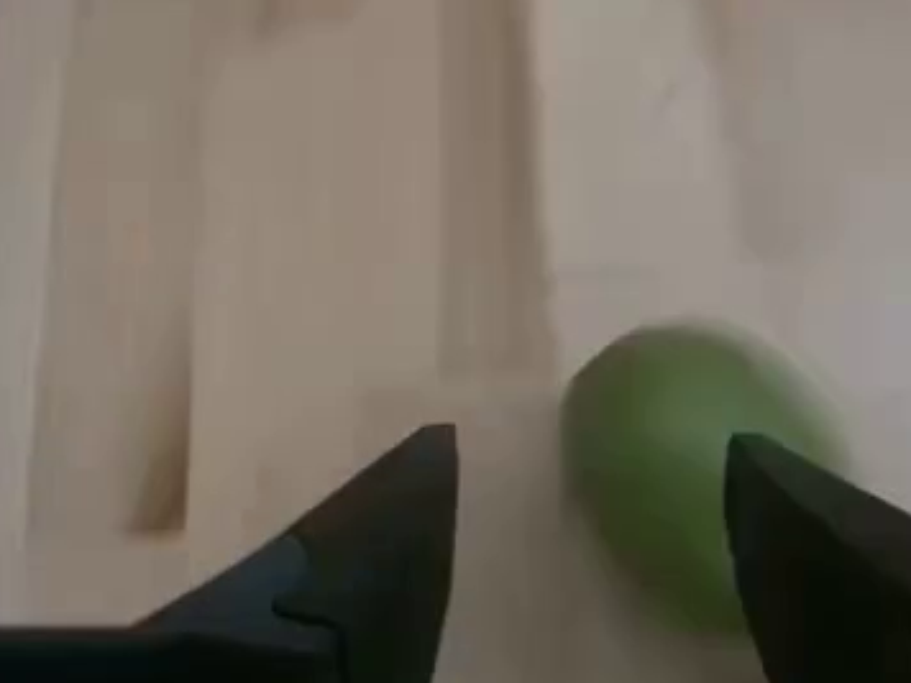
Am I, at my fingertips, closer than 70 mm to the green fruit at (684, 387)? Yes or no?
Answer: Yes
